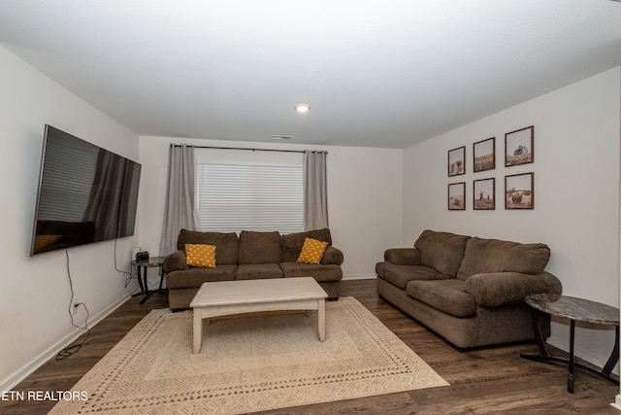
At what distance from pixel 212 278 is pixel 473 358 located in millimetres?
2921

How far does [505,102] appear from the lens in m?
2.91

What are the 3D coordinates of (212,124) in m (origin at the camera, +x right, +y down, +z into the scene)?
(-1.33, -1.12, 3.71)

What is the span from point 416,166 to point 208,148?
3.61 metres

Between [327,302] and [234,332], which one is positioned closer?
[234,332]

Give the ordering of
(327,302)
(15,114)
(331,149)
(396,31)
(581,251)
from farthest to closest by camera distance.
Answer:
(331,149)
(327,302)
(581,251)
(15,114)
(396,31)

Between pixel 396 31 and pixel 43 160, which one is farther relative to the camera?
pixel 43 160

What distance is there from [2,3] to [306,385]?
118 inches

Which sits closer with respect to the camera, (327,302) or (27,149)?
(27,149)

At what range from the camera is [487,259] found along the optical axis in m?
2.92

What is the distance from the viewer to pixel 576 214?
244 centimetres

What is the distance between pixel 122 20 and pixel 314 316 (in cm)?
318

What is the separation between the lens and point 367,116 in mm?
3342

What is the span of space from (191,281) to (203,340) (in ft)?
3.07

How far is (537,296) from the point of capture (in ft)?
7.57

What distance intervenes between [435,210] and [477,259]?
142cm

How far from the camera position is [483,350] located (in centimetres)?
250

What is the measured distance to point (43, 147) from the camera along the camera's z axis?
6.75 ft

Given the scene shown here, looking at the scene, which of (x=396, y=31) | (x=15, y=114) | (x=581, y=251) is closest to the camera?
(x=396, y=31)

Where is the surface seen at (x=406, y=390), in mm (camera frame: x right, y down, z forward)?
(680, 1297, 1935)

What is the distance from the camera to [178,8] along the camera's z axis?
1.53 metres

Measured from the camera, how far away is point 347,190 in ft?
16.5

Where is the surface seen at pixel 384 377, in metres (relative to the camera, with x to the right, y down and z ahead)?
(0.57, 1.29, 2.07)
